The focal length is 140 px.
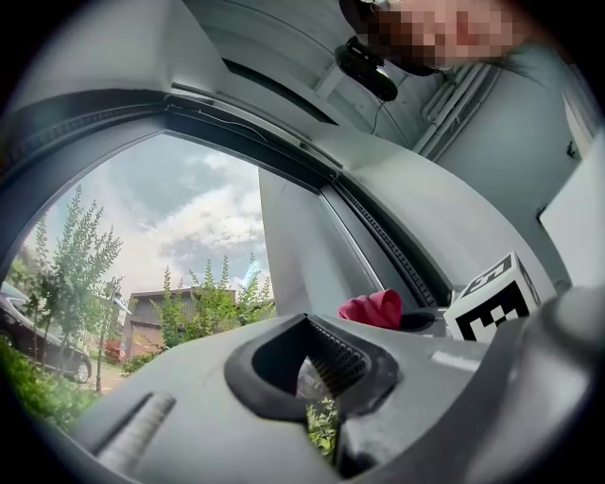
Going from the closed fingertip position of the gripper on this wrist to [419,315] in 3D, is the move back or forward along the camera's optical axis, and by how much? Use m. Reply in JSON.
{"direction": "forward", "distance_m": 0.040}

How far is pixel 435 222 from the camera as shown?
30.4 centimetres

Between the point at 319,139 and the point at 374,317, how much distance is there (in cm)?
108.1

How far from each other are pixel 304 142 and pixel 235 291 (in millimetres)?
2185

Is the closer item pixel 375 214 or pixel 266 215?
pixel 375 214

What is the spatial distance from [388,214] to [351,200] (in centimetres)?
13.2

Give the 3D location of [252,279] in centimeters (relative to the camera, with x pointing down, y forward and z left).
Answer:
(60.1, 219.2, 82.1)

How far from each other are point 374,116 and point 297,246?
1691 mm

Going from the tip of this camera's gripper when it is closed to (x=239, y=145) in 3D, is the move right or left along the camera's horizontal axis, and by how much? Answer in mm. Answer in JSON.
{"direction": "left", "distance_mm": 217}

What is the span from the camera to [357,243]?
41.8cm

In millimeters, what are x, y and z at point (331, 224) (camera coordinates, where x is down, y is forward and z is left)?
(-74, 585, -115)

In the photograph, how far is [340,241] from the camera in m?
0.519

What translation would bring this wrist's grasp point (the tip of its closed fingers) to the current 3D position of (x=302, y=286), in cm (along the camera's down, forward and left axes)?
(18.5, 62.9, 1.2)

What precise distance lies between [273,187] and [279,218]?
0.495 metres

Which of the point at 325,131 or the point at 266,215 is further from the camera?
the point at 266,215

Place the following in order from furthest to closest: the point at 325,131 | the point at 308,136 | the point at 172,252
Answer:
1. the point at 172,252
2. the point at 308,136
3. the point at 325,131

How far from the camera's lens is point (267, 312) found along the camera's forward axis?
2062 mm

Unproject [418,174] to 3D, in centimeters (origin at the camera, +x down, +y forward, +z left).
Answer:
(-21.3, 35.1, -35.8)

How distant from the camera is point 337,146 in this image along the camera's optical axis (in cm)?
69.2

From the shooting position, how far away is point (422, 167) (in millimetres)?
341

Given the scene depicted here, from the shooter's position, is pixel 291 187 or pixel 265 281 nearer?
pixel 291 187

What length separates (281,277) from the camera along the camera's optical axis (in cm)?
96.5

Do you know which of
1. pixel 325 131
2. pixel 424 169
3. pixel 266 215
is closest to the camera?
pixel 424 169

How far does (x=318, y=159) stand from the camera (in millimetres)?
521

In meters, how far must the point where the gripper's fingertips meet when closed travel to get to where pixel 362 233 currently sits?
0.352

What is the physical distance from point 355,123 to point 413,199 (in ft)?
4.744

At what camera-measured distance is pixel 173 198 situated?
1609mm
